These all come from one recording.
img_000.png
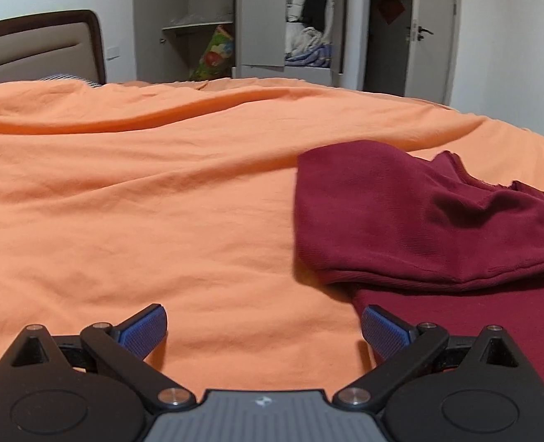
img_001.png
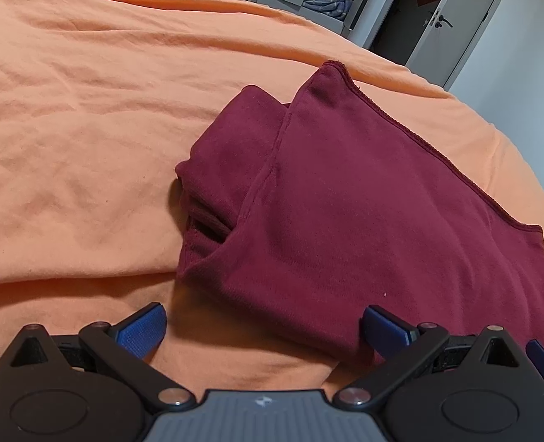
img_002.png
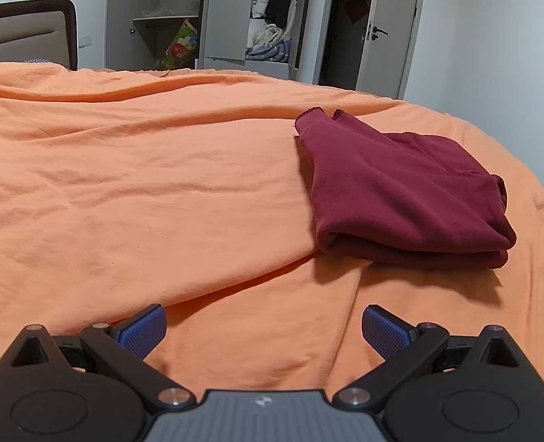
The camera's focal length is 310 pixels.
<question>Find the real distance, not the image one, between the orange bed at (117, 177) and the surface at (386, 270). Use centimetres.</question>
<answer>around 28.3 cm</answer>
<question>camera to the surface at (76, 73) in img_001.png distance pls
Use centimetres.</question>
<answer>around 23.4 cm</answer>
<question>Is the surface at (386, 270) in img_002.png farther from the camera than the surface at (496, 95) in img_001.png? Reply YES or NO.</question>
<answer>NO</answer>
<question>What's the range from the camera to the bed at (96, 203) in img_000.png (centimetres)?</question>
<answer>around 25.1 cm</answer>
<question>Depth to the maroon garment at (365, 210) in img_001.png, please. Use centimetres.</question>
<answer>around 20.5 cm</answer>
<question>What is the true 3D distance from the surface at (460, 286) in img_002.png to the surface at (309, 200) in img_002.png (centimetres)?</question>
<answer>around 16.8 cm</answer>
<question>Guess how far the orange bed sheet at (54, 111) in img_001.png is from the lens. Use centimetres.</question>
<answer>around 19.1 cm</answer>
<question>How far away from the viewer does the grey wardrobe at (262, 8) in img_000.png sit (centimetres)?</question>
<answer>around 219.8 cm</answer>
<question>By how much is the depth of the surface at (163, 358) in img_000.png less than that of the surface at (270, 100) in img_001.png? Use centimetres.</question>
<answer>12.0 cm</answer>
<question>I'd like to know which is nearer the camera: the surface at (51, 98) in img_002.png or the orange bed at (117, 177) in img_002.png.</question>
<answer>the orange bed at (117, 177) in img_002.png</answer>
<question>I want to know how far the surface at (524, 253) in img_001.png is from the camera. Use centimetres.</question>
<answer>around 30.2 cm</answer>
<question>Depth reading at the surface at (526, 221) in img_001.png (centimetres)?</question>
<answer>around 39.5 cm</answer>
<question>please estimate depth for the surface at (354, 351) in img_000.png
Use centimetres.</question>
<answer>around 15.0 cm</answer>
